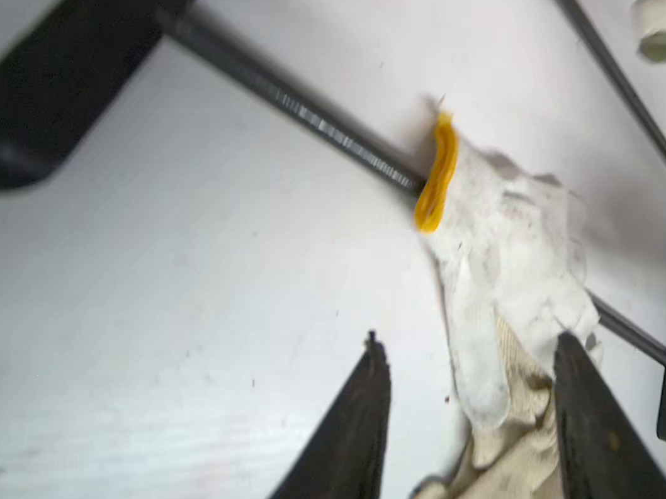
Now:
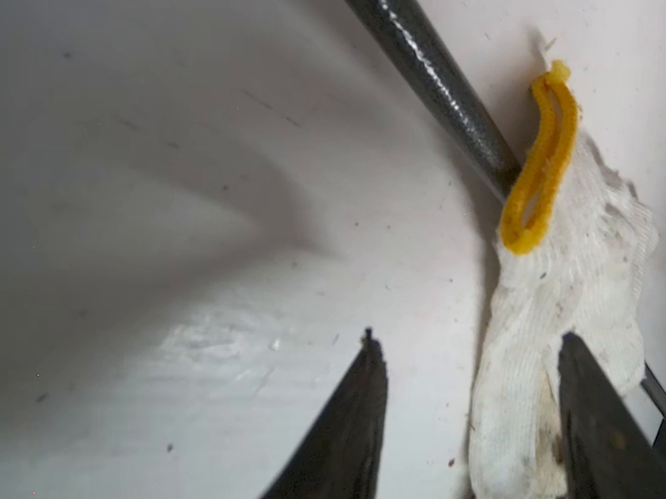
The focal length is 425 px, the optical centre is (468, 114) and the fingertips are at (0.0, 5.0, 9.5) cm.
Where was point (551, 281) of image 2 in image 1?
[471, 250]
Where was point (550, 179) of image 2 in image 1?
[441, 183]
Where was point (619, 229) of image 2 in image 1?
[516, 206]
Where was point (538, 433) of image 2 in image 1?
[508, 367]
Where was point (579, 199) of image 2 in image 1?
[475, 192]
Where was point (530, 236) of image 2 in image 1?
[431, 220]
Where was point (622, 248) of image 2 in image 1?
[524, 218]
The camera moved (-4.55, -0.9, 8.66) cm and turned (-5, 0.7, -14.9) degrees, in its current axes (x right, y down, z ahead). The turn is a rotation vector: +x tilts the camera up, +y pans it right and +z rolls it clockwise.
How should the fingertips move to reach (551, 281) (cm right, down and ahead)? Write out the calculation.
Match in image 1: (471, 250)
Lens distortion: small
Without the rotation = (471, 250) rotated by (5, -0.7, 14.9) degrees = (436, 206)
Parallax in x = 436 - 551 = -115 px
Pixels from centre = 436 - 468 = -32 px
Depth = (focal length × move right - pixels from centre × move ahead) / parallax = (425 × (-4.55) - (-32) × 8.66) / (-115) = (-1933.75 - (-277.12)) / (-115) = -1656.63 / (-115) = 14.4 cm
Right of the camera ≈ 2.8 cm
Down from the camera ≈ 5.3 cm
From the fingertips = (right, down, depth) - fingertips = (2.8, 5.3, 14.4) - (0.0, 5.0, 9.5) = (2.8, 0.3, 4.9) cm
If I closed now, would that point be between the fingertips? no
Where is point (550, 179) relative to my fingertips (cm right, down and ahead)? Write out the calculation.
Match in image 1: (441, 183)
Lens distortion: small
Without the rotation = (441, 183) rotated by (5, -0.7, 14.9) degrees = (424, 136)
Parallax in x = 424 - 550 = -126 px
Pixels from centre = 424 - 468 = -44 px
Depth = (focal length × move right - pixels from centre × move ahead) / parallax = (425 × (-4.55) - (-44) × 8.66) / (-126) = (-1933.75 - (-381.04)) / (-126) = -1552.71 / (-126) = 12.3 cm
Right of the camera ≈ 2.4 cm
Down from the camera ≈ 1.7 cm
From the fingertips = (right, down, depth) - fingertips = (2.4, 1.7, 12.3) - (0.0, 5.0, 9.5) = (2.4, -3.3, 2.8) cm
If I closed now, would that point be between the fingertips? no
